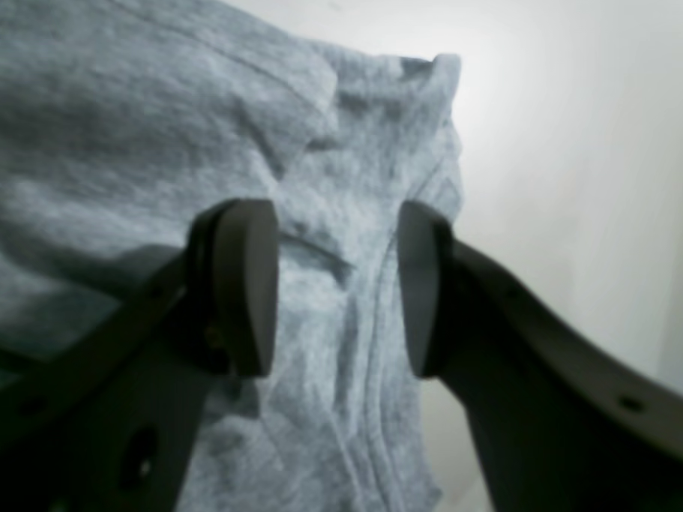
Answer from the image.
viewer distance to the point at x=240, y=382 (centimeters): 13.2
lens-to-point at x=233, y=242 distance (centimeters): 8.4
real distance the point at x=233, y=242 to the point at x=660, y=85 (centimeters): 33.3
